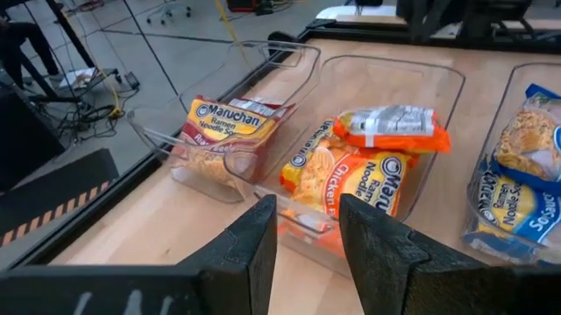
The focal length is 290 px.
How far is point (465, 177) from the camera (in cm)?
33.7
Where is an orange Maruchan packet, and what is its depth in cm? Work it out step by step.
Pixel: (400, 127)
Endpoints: (335, 121), (447, 132)
Size in the image = sqrt((447 - 335)^2 + (132 - 121)^2) = 113 px
Real size ≈ 10.7 cm
Depth = focal length * real size / size in the image = 290 * 10.7 / 113 = 27.5 cm
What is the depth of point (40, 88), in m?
2.465
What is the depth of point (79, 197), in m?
1.637
